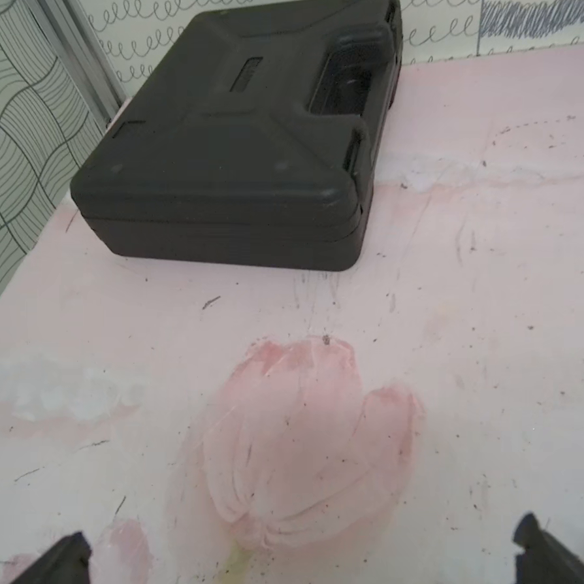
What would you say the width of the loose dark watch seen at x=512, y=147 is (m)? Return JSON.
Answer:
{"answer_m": null}
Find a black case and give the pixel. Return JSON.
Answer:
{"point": [228, 134]}
